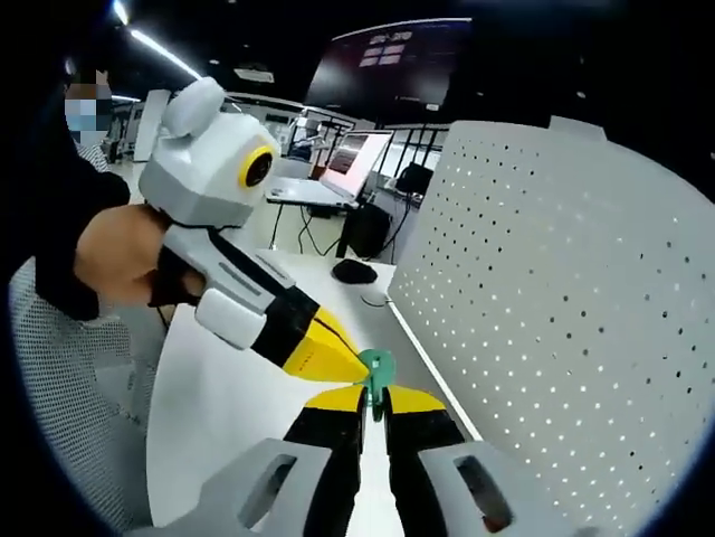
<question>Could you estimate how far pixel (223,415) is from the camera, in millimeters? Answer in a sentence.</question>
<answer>Seen from the camera, pixel (223,415) lies at a depth of 170 mm.</answer>
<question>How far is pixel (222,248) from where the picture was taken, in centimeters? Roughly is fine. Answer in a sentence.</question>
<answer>From where the picture was taken, pixel (222,248) is about 11 cm away.</answer>
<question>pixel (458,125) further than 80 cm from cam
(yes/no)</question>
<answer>no</answer>
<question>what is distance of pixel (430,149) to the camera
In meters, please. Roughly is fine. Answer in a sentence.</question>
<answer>Looking through the camera, pixel (430,149) is about 4.60 m away.</answer>
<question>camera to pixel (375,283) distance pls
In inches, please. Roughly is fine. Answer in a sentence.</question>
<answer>The camera sees pixel (375,283) at a depth of 21 in.</answer>
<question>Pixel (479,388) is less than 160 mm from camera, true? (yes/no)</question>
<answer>no</answer>
